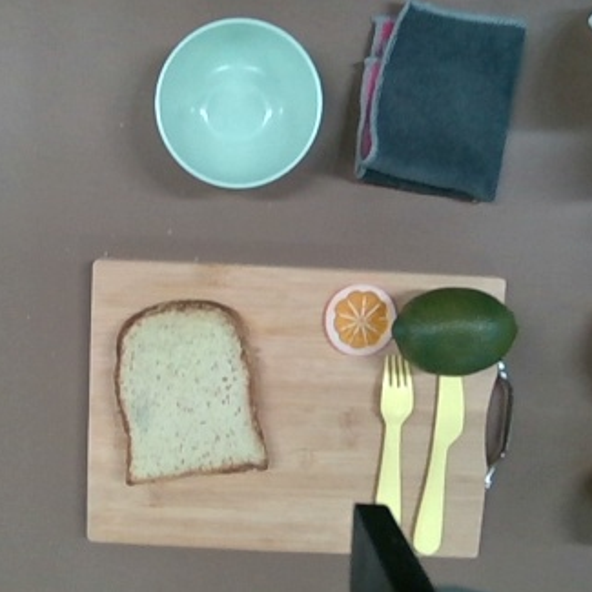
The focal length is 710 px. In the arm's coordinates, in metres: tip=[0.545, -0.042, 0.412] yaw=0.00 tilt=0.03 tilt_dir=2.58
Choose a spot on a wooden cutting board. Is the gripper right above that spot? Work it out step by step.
Wooden cutting board: pixel (316, 392)
Where the gripper would land: (192, 288)
Gap right in the image ≈ 0.099 m
Gap up in the image ≈ -0.087 m
Image right, in the arm's axes = (cos(yaw), sin(yaw)) = (cos(0.00), sin(0.00)) = (1.000, 0.000)
Image up, in the arm's axes = (-sin(yaw), cos(yaw)) = (0.000, 1.000)
Move = gap right · image right + gap up · image up = 0.099 · (1.000, 0.000) + (-0.087) · (0.000, 1.000) = (0.099, -0.087) m
Target = tip + move = (0.545, -0.042) + (0.099, -0.087) = (0.644, -0.129) m
Distance to move = √(0.099² + (-0.087)²) = 0.132 m
Lined up (within 0.02 m)? 0.132 ≥ 0.02, so no
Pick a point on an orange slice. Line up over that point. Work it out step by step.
Orange slice: pixel (361, 314)
Where the gripper would land: (192, 288)
Gap right in the image ≈ 0.134 m
Gap up in the image ≈ -0.022 m
Image right, in the arm's axes = (cos(yaw), sin(yaw)) = (cos(0.00), sin(0.00)) = (1.000, 0.000)
Image up, in the arm's axes = (-sin(yaw), cos(yaw)) = (0.000, 1.000)
Move = gap right · image right + gap up · image up = 0.134 · (1.000, 0.000) + (-0.022) · (0.000, 1.000) = (0.134, -0.022) m
Target = tip + move = (0.545, -0.042) + (0.134, -0.022) = (0.679, -0.064) m
Distance to move = √(0.134² + (-0.022)²) = 0.136 m
Already lined up (within 0.02 m)? 0.136 ≥ 0.02, so no
